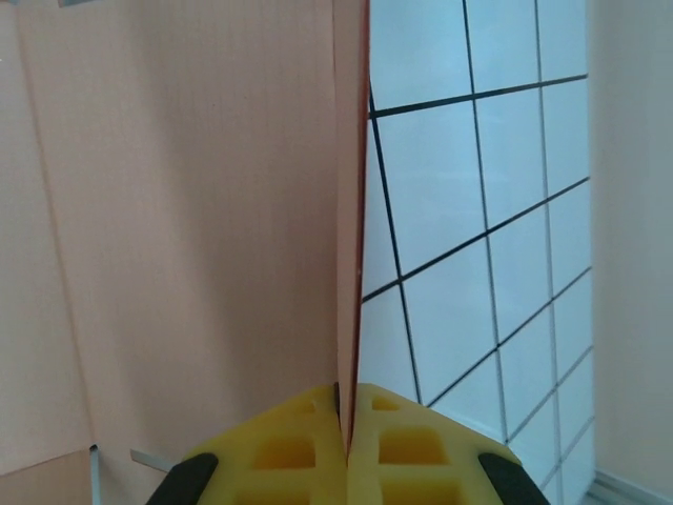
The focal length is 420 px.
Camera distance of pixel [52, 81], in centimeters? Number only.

13.9

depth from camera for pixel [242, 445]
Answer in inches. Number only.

2.6

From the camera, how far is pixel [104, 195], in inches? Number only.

6.0

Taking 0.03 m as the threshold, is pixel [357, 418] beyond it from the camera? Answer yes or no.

Yes

